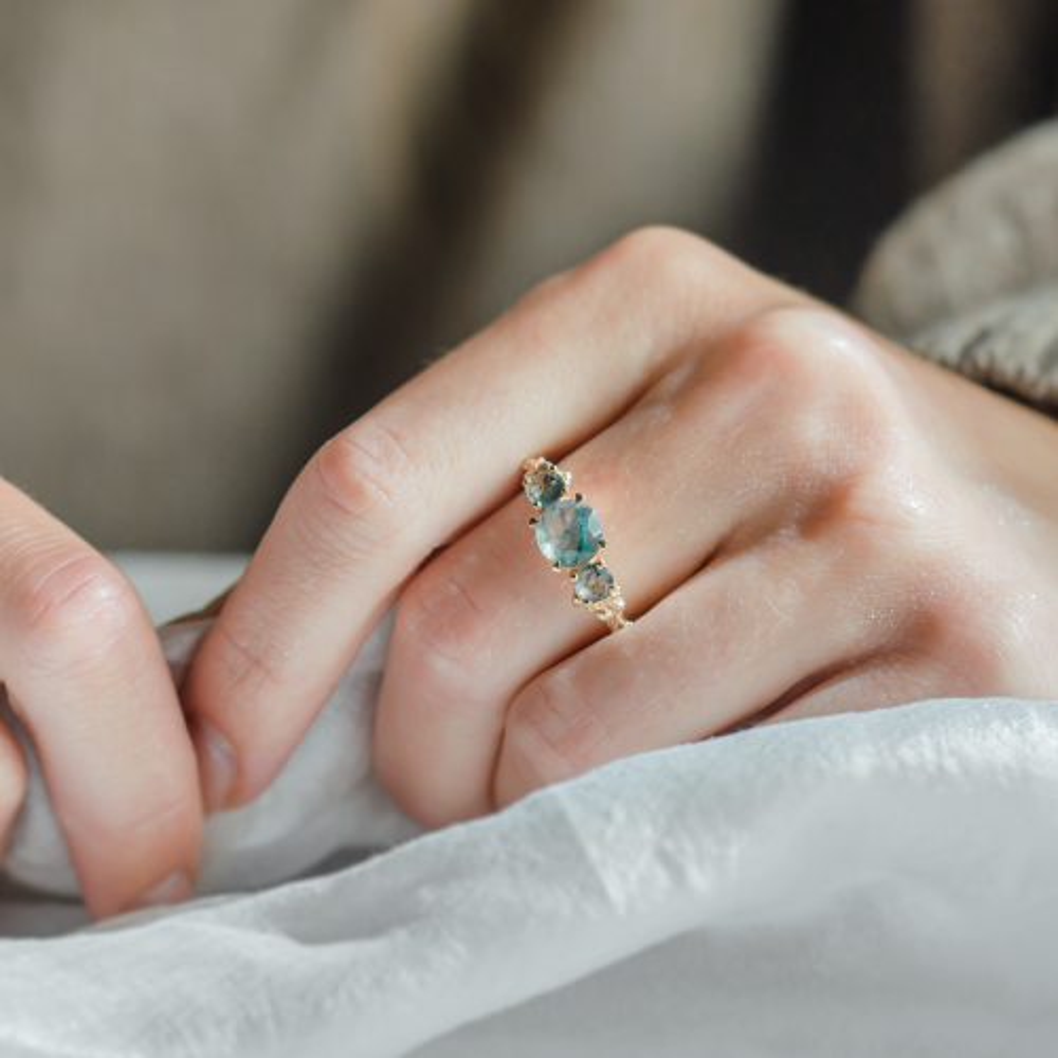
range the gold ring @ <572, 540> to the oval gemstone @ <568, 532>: 0.1 centimeters
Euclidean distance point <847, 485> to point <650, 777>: 4.4 centimeters
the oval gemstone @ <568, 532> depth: 14.9 centimeters
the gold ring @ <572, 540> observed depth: 14.8 centimeters
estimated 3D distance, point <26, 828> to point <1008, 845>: 10.0 centimeters
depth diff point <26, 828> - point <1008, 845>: 3.2 centimeters
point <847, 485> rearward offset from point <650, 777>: 2.8 centimeters
